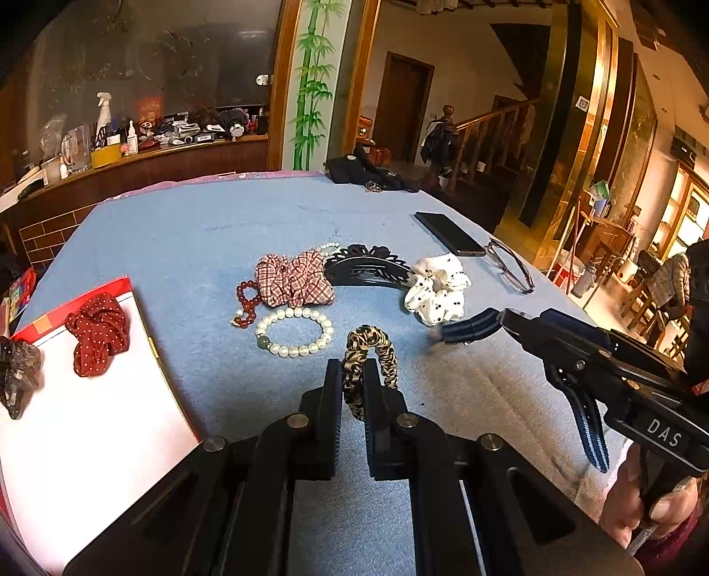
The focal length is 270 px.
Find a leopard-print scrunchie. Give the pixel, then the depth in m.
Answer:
(377, 346), 0.127 m

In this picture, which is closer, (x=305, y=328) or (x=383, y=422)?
(x=383, y=422)

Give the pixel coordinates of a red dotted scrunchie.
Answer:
[100,332]

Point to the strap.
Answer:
(469, 330)

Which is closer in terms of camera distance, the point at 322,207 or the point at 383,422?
the point at 383,422

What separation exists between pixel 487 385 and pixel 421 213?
40.8 cm

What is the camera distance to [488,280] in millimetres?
394

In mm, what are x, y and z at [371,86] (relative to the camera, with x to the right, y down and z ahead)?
(315, -3505, 3530)

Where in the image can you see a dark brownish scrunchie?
(17, 367)

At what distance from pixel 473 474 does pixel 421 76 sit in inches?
214.18

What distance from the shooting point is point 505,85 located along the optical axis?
3.321 metres

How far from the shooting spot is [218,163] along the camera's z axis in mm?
689

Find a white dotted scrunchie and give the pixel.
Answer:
(438, 288)

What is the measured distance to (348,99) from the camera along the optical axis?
2.451 feet

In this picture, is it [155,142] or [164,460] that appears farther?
[155,142]

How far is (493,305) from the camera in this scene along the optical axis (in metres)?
0.343

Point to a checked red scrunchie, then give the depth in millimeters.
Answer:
(294, 278), 276 millimeters

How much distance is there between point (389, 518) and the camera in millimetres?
138

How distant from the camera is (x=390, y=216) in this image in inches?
20.78

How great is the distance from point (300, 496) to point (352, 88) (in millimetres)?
997

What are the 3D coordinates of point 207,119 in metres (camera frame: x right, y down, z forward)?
(-0.452, -0.551, 0.625)

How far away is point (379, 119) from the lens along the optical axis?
3.984 metres

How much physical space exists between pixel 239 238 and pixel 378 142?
4.719m
